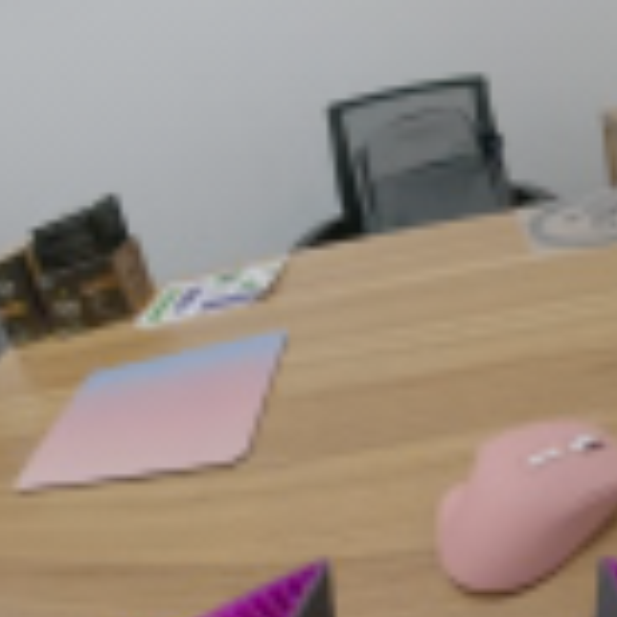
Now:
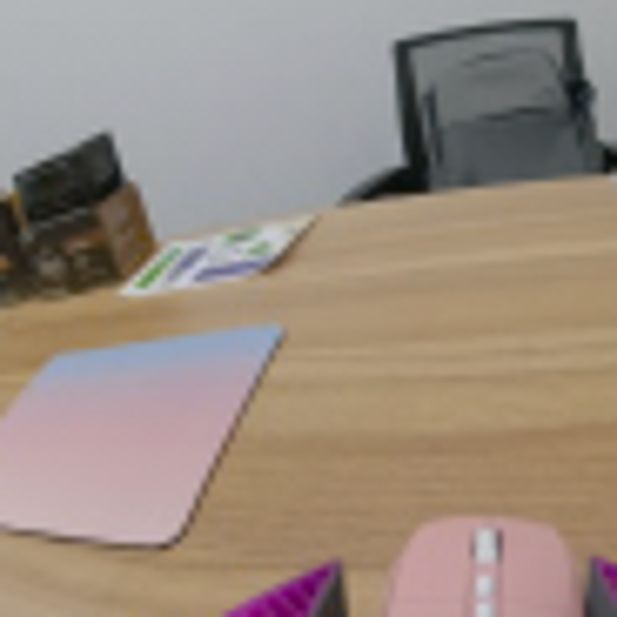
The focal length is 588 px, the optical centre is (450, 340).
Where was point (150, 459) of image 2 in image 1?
[209, 418]
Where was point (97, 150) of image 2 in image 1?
[107, 209]
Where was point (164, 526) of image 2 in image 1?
[233, 450]
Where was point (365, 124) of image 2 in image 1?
[302, 180]
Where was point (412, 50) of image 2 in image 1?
[344, 112]
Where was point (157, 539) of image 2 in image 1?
[230, 458]
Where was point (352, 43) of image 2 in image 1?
[287, 107]
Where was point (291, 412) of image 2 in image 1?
[306, 379]
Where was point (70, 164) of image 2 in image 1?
[85, 220]
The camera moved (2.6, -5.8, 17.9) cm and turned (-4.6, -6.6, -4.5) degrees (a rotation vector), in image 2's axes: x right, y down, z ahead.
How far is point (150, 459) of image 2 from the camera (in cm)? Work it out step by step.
Same point in image 1: (209, 418)
Lens distortion: too large to triangulate
Depth by eye ≈ 31.5 cm
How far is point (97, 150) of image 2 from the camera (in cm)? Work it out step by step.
Same point in image 1: (107, 209)
Lens distortion: too large to triangulate
Depth by eye ≈ 55.8 cm
